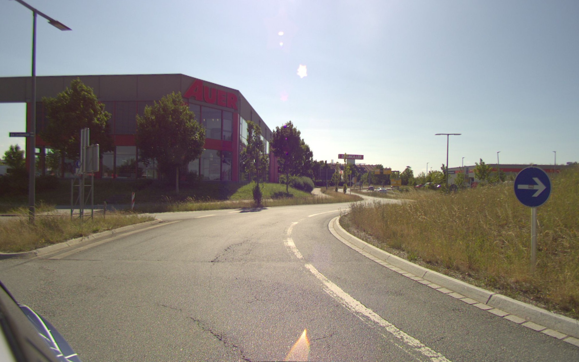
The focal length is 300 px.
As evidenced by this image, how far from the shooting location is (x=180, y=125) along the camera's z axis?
79.0 ft

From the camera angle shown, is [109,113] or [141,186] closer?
[141,186]

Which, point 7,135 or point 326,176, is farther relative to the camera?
point 326,176

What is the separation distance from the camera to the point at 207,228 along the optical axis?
10.3 m

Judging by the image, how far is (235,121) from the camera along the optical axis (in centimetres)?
3573

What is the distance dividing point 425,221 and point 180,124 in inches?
772

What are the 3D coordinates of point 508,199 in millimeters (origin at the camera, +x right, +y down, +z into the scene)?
(5808, 503, 7800)

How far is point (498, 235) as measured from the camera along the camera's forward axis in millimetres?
6620

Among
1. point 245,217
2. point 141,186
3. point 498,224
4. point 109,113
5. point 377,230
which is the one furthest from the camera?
point 109,113

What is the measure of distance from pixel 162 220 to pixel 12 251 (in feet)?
21.8

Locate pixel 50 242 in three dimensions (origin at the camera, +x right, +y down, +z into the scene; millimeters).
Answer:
(-5675, 1472, 7287)

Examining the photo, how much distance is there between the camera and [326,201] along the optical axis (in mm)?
26153

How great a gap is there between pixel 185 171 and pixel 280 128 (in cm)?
1214

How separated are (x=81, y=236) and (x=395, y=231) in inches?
334

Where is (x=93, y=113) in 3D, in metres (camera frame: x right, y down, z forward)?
(-15.45, -5.20, 24.29)

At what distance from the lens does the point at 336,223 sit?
10.4 m

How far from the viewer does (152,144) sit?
2349 centimetres

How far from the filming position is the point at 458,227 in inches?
292

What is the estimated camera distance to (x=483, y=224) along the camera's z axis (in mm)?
7298

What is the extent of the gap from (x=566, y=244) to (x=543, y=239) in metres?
0.40

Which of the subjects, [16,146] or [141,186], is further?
[16,146]

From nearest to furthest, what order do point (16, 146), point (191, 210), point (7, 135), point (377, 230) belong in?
point (377, 230) → point (7, 135) → point (191, 210) → point (16, 146)

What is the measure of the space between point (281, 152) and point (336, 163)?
2343 centimetres
